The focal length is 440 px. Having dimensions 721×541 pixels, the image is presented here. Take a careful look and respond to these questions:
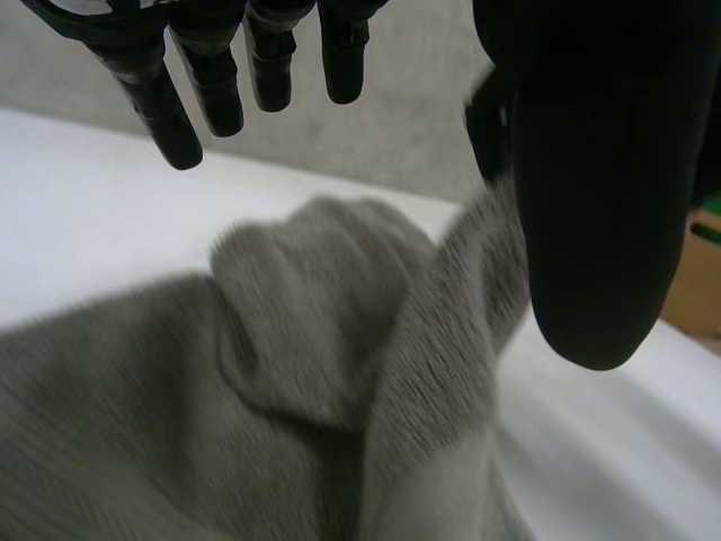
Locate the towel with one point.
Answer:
(316,338)

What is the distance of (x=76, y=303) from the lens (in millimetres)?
265

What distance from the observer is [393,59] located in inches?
29.06

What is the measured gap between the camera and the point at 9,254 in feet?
0.95

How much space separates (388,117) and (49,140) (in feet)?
1.68

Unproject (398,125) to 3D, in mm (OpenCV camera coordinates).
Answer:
(66, -270, 802)

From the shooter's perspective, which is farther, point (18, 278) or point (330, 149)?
point (330, 149)

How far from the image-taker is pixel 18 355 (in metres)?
0.22

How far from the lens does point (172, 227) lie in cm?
40.2

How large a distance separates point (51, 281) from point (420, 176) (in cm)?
70.2

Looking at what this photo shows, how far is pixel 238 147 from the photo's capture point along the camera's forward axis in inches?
28.02

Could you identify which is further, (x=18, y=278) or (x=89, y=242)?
(x=89, y=242)

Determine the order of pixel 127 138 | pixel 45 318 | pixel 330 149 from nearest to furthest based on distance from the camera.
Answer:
pixel 45 318
pixel 127 138
pixel 330 149

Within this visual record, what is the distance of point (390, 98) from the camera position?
77.1 centimetres

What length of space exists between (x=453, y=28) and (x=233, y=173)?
0.46m

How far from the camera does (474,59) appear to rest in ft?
2.60

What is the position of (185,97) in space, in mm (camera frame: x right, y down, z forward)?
(-260, -261, 648)

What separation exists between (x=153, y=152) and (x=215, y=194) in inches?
6.20
